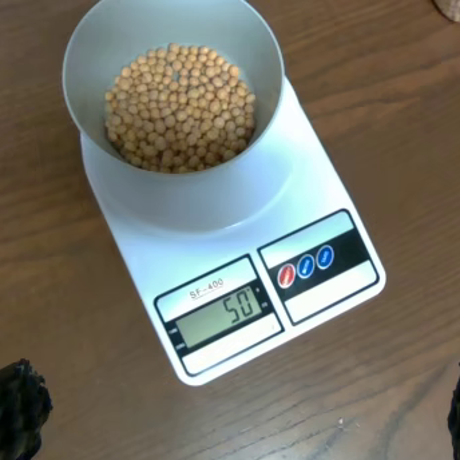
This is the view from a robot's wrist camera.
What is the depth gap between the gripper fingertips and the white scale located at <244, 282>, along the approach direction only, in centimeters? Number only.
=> 17.0
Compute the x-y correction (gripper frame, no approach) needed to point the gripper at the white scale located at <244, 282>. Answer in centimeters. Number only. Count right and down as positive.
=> [-0.5, 7.5]
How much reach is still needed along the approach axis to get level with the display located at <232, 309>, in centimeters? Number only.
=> 16.0
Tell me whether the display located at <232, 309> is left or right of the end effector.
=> left
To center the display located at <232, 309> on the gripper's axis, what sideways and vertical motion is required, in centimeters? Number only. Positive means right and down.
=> [-1.2, 9.0]
